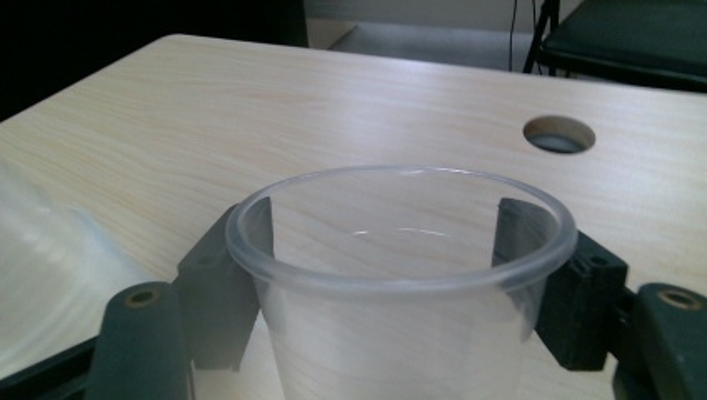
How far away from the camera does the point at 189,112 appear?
37.1 cm

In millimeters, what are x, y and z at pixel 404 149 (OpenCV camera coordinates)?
(41, -40, 287)

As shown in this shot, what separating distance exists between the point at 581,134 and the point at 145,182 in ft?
1.161

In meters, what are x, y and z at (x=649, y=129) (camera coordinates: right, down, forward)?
(0.222, -0.053, 0.269)

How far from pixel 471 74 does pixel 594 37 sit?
716 mm

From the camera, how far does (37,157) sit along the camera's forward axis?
34.9cm

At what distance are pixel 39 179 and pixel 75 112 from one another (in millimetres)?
122

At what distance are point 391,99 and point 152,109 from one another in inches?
10.02

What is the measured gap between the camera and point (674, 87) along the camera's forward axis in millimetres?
745

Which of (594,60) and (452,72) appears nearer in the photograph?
(452,72)

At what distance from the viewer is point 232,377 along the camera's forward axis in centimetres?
17.8

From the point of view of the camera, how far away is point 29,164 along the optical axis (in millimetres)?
343

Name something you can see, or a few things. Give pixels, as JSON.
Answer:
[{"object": "single clear cup", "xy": [401, 284]}]

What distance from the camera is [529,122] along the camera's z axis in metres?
0.293

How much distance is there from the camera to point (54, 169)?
0.331 metres

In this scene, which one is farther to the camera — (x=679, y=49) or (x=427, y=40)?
(x=427, y=40)

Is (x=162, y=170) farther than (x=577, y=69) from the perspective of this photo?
No

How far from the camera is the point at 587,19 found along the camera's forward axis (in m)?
0.918
